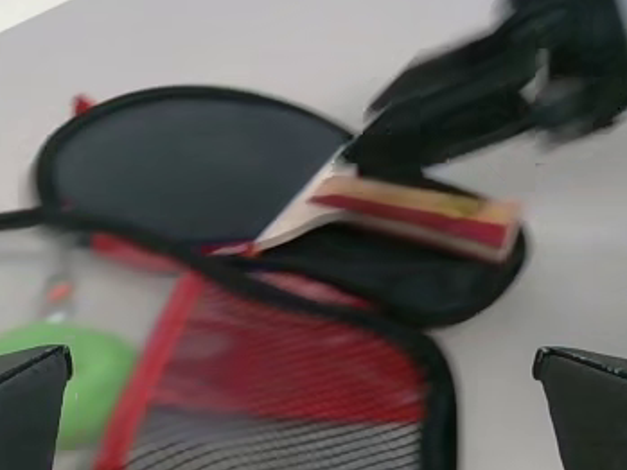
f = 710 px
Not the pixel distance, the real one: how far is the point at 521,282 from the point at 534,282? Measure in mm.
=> 6 millimetres
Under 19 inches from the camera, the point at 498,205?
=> Yes
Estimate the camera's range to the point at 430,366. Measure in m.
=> 0.275 metres
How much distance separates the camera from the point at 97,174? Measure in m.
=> 0.383 metres
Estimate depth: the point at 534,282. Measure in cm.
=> 32.5 centimetres
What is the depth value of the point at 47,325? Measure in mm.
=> 285 millimetres
